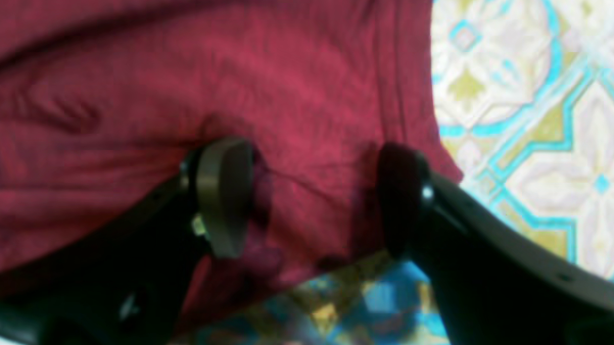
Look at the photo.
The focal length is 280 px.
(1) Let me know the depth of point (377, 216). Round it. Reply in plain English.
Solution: The estimated depth of point (377, 216) from the camera is 12 cm.
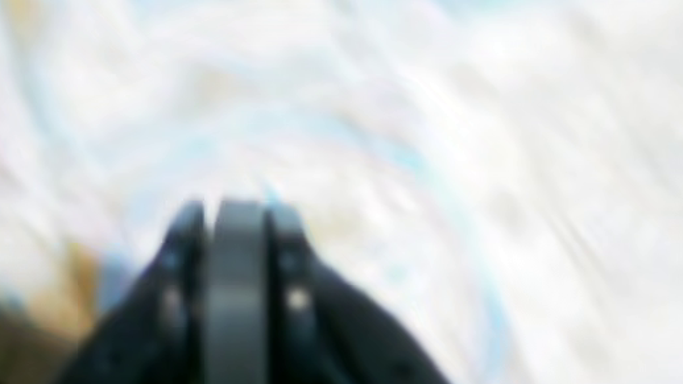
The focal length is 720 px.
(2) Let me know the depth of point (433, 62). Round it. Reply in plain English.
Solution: The estimated depth of point (433, 62) from the camera is 18 cm.
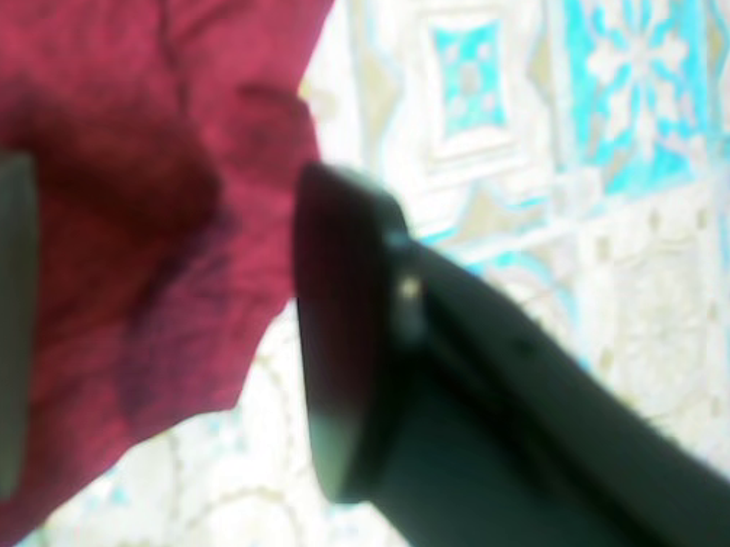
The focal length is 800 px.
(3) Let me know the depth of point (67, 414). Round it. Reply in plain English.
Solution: The estimated depth of point (67, 414) from the camera is 12 cm.
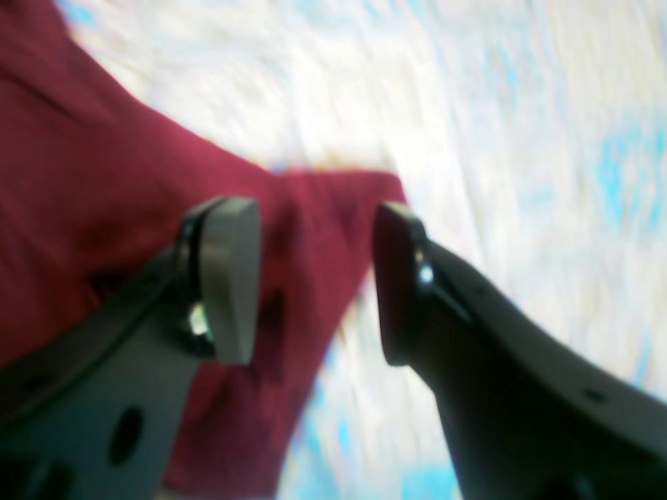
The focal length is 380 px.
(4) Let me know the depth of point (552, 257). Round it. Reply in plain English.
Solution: The estimated depth of point (552, 257) from the camera is 22 cm.
